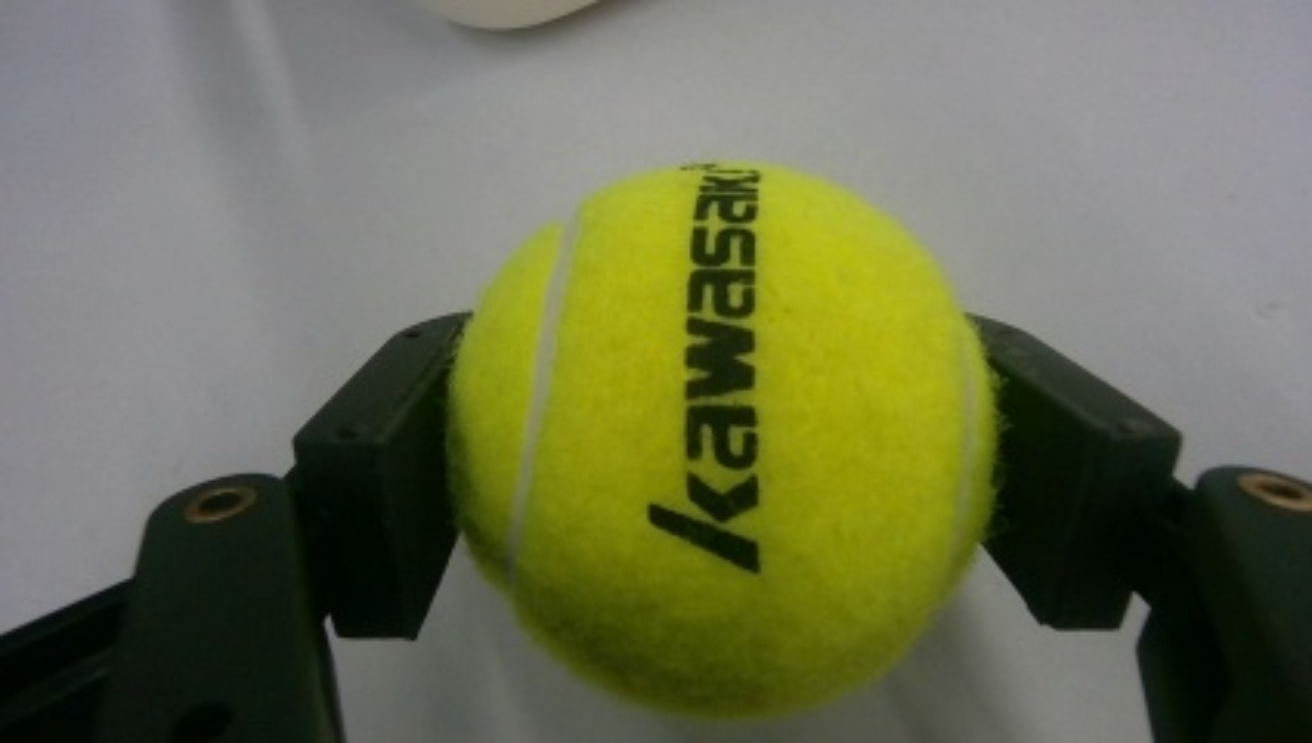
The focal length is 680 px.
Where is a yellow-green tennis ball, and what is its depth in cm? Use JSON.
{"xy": [722, 434], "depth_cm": 6.3}
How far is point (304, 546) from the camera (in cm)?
6.6
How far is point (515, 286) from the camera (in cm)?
7.5
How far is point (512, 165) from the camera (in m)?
0.15
